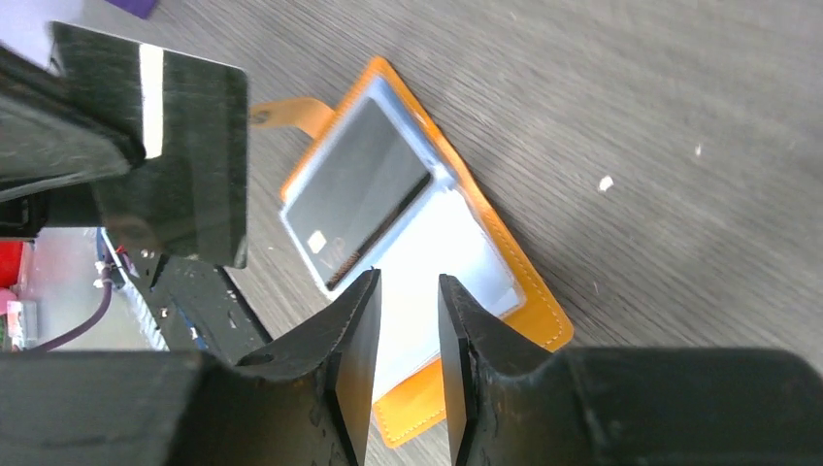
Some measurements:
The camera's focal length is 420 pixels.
- sideways alignment to the card holder at pixel (449, 238): 1.8 cm to the right
